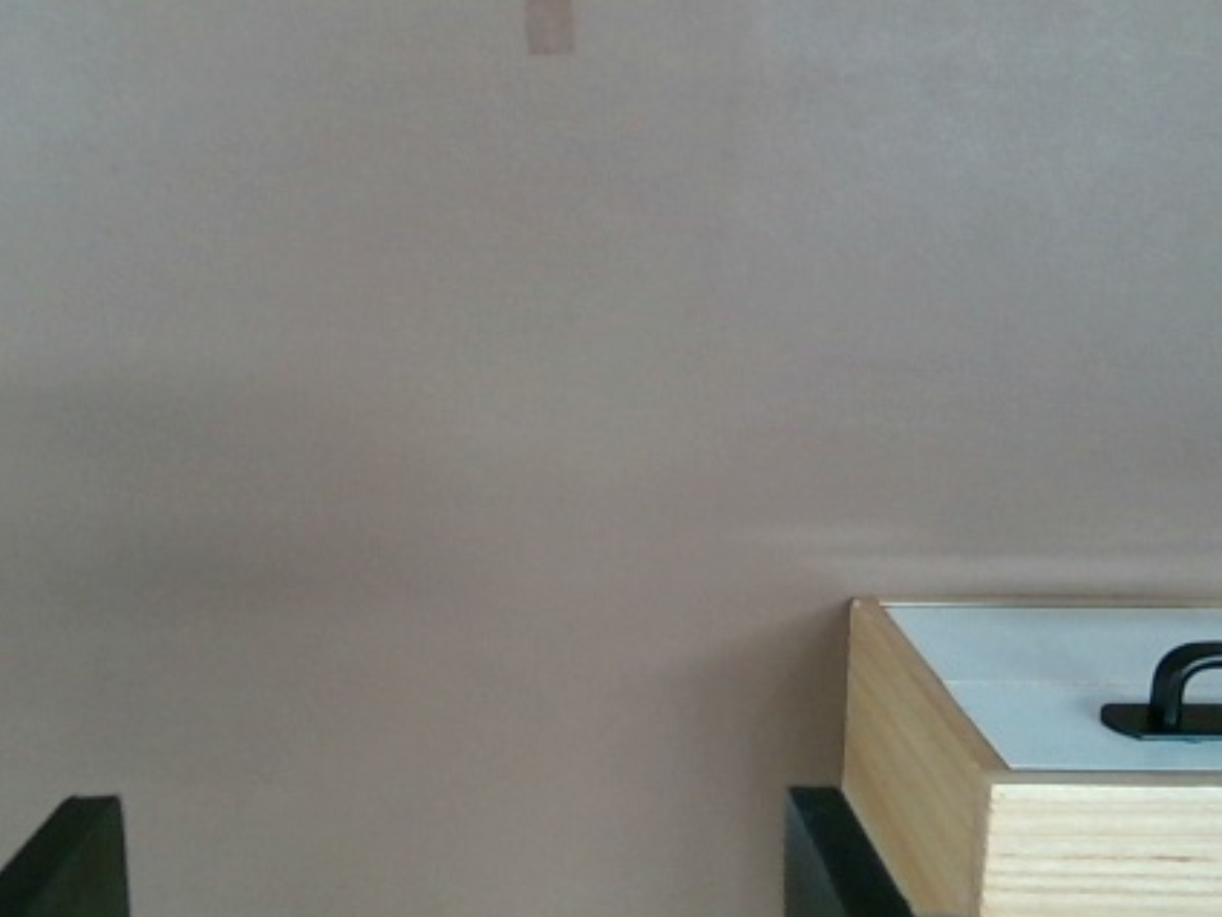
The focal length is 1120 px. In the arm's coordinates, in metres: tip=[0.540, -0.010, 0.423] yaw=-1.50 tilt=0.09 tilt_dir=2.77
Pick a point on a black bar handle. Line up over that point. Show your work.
Black bar handle: at (1191, 658)
Spot straight below the gripper: (542, 369)
Error right in the picture ≈ 0.257 m
Error up in the picture ≈ -0.094 m
Picture right, in the arm's axes = (cos(yaw), sin(yaw)) = (cos(-1.50), sin(-1.50)) = (0.071, -0.997)
Picture up, in the arm's axes = (-sin(yaw), cos(yaw)) = (0.997, 0.071)
Move = error right × picture right + error up × picture up = 0.257 × (0.071, -0.997) + (-0.094) × (0.997, 0.071) = (-0.075, -0.263) m
Goal = tip + move = (0.540, -0.010) + (-0.075, -0.263) = (0.465, -0.273) m
Length of the move = √((-0.075)² + (-0.263)²) = 0.273 m
Lined up to begin with (within 0.02 m)? 0.273 ≥ 0.02, so no
